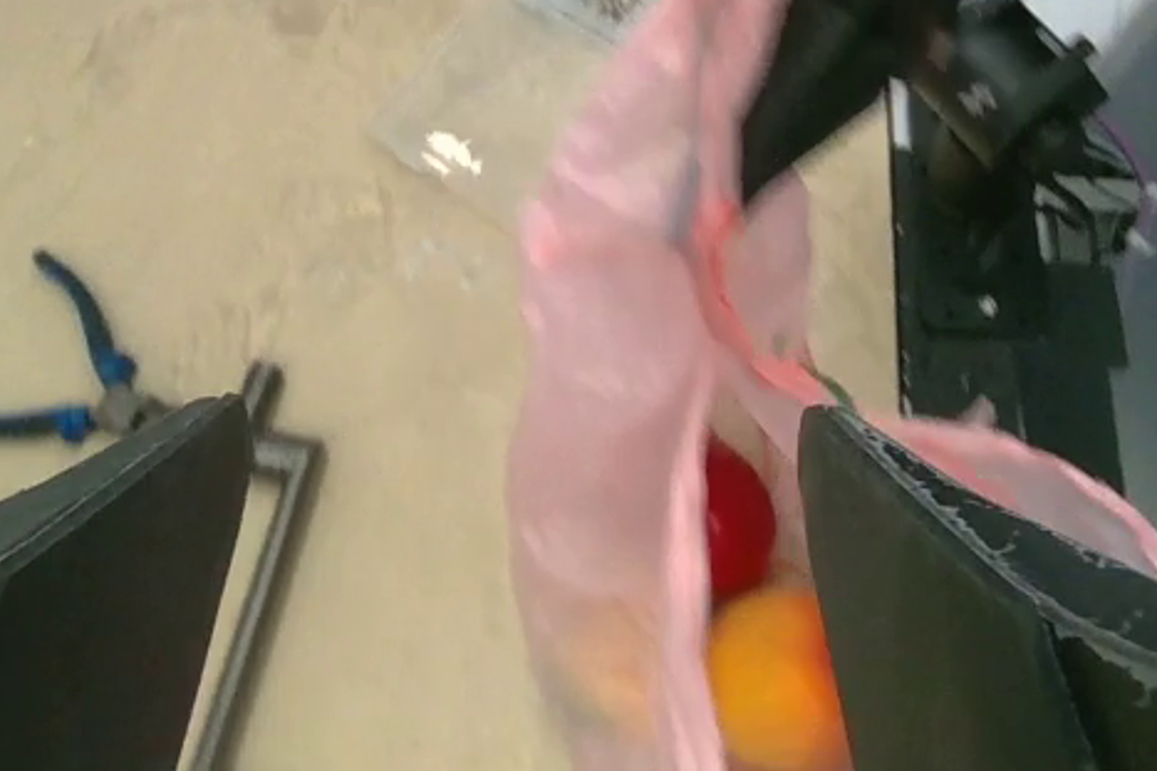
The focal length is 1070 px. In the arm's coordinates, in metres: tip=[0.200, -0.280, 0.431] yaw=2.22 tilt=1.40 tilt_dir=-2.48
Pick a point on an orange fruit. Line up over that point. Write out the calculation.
Orange fruit: at (774, 675)
Spot straight below the gripper: (610, 764)
Error right in the picture ≈ 0.075 m
Error up in the picture ≈ 0.034 m
Picture right, in the arm's axes = (cos(yaw), sin(yaw)) = (cos(2.22), sin(2.22)) = (-0.605, 0.797)
Picture up, in the arm's axes = (-sin(yaw), cos(yaw)) = (-0.797, -0.605)
Move = error right · picture right + error up · picture up = 0.075 · (-0.605, 0.797) + 0.034 · (-0.797, -0.605) = (-0.072, 0.039) m
New position = tip + move = (0.200, -0.280) + (-0.072, 0.039) = (0.128, -0.241) m
Length of the move = √((-0.072)² + 0.039²) = 0.082 m
Already lined up (within 0.02 m)? 0.082 ≥ 0.02, so no
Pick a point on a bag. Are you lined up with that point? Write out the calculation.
Bag: at (625, 316)
Spot straight below the gripper: (610, 764)
Error right in the picture ≈ 0.014 m
Error up in the picture ≈ 0.091 m
Picture right, in the arm's axes = (cos(yaw), sin(yaw)) = (cos(2.22), sin(2.22)) = (-0.605, 0.797)
Picture up, in the arm's axes = (-sin(yaw), cos(yaw)) = (-0.797, -0.605)
Move = error right · picture right + error up · picture up = 0.014 · (-0.605, 0.797) + 0.091 · (-0.797, -0.605) = (-0.081, -0.044) m
New position = tip + move = (0.200, -0.280) + (-0.081, -0.044) = (0.119, -0.324) m
Length of the move = √((-0.081)² + (-0.044)²) = 0.092 m
Lined up (within 0.02 m)? 0.092 ≥ 0.02, so no
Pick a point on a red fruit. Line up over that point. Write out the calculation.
Red fruit: at (732, 519)
Spot straight below the gripper: (610, 764)
Error right in the picture ≈ 0.059 m
Error up in the picture ≈ 0.096 m
Picture right, in the arm's axes = (cos(yaw), sin(yaw)) = (cos(2.22), sin(2.22)) = (-0.605, 0.797)
Picture up, in the arm's axes = (-sin(yaw), cos(yaw)) = (-0.797, -0.605)
Move = error right · picture right + error up · picture up = 0.059 · (-0.605, 0.797) + 0.096 · (-0.797, -0.605) = (-0.112, -0.011) m
New position = tip + move = (0.200, -0.280) + (-0.112, -0.011) = (0.088, -0.291) m
Length of the move = √((-0.112)² + (-0.011)²) = 0.113 m
Already lined up (within 0.02 m)? 0.113 ≥ 0.02, so no
